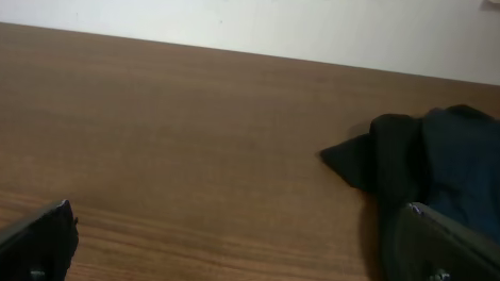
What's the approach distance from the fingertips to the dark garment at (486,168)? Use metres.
about 0.178 m

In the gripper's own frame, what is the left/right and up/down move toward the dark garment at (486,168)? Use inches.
8.7 in right, 4.6 in down

